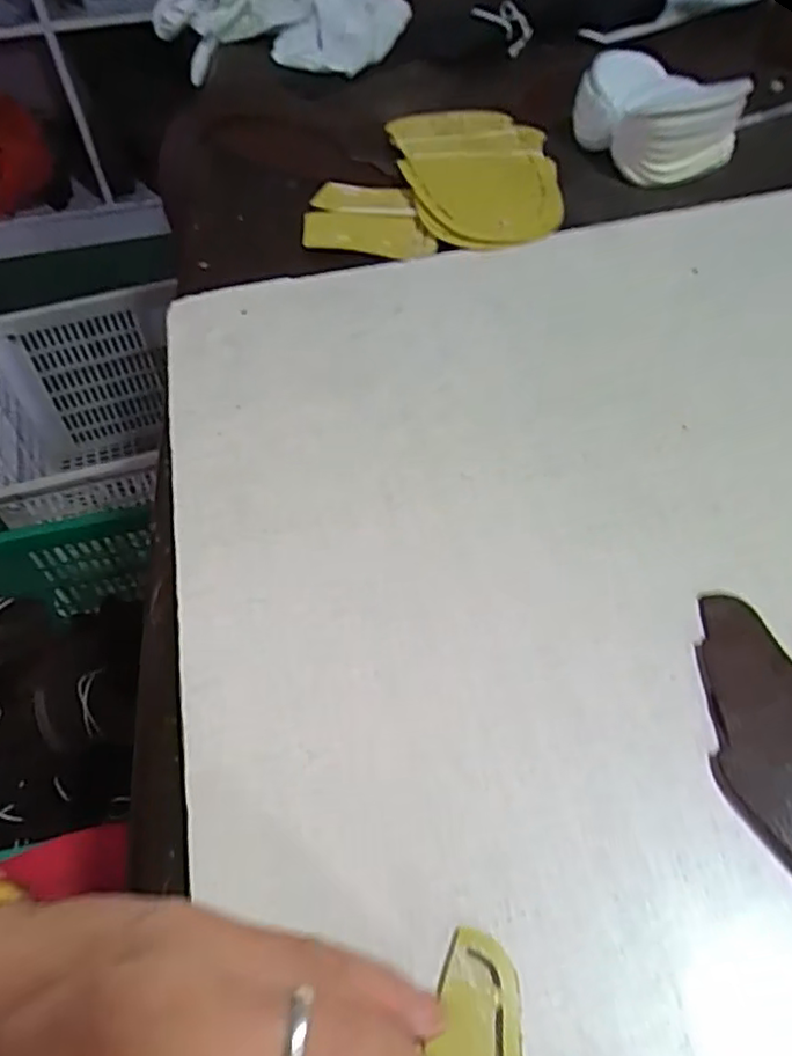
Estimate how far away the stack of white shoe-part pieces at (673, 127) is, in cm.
50.8
